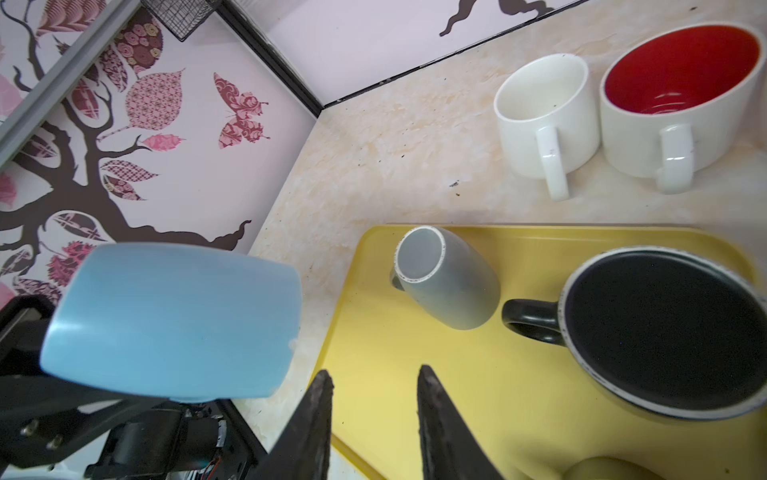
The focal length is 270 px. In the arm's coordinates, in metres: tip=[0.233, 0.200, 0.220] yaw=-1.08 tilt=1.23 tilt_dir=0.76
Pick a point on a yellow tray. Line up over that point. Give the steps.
Yellow tray: pixel (536, 414)
Going straight down, the gripper lands at: (523, 432)
Offset right in the picture ≈ 0.014 m
Offset up in the picture ≈ 0.012 m
Picture right, in the arm's axes = (cos(yaw), sin(yaw)) = (cos(-1.08), sin(-1.08)) = (0.471, -0.882)
Picture up, in the arm's axes = (-sin(yaw), cos(yaw)) = (0.882, 0.471)
Move = offset right × picture right + offset up × picture up = 0.014 × (0.471, -0.882) + 0.012 × (0.882, 0.471) = (0.017, -0.007) m
Target = tip + move = (0.233, 0.200) + (0.017, -0.007) = (0.250, 0.193) m
Distance to move = √(0.017² + (-0.007)²) = 0.018 m
Lined up to begin with (within 0.02 m)? 0.018 < 0.02, so yes
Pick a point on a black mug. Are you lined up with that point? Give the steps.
Black mug: pixel (659, 321)
Going straight down, the gripper lands at: (523, 432)
Offset right in the picture ≈ 0.099 m
Offset up in the picture ≈ 0.034 m
Picture right, in the arm's axes = (cos(yaw), sin(yaw)) = (cos(-1.08), sin(-1.08)) = (0.471, -0.882)
Picture up, in the arm's axes = (-sin(yaw), cos(yaw)) = (0.882, 0.471)
Move = offset right × picture right + offset up × picture up = 0.099 × (0.471, -0.882) + 0.034 × (0.882, 0.471) = (0.077, -0.071) m
Target = tip + move = (0.233, 0.200) + (0.077, -0.071) = (0.310, 0.129) m
Distance to move = √(0.077² + (-0.071)²) = 0.105 m
Lined up (within 0.02 m)? 0.105 ≥ 0.02, so no
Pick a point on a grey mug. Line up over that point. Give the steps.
Grey mug: pixel (440, 271)
Going straight down, the gripper lands at: (523, 432)
Offset right in the picture ≈ -0.007 m
Offset up in the picture ≈ 0.095 m
Picture right, in the arm's axes = (cos(yaw), sin(yaw)) = (cos(-1.08), sin(-1.08)) = (0.471, -0.882)
Picture up, in the arm's axes = (-sin(yaw), cos(yaw)) = (0.882, 0.471)
Move = offset right × picture right + offset up × picture up = -0.007 × (0.471, -0.882) + 0.095 × (0.882, 0.471) = (0.080, 0.051) m
Target = tip + move = (0.233, 0.200) + (0.080, 0.051) = (0.313, 0.251) m
Distance to move = √(0.080² + 0.051²) = 0.095 m
Lined up to begin with (within 0.02 m)? 0.095 ≥ 0.02, so no
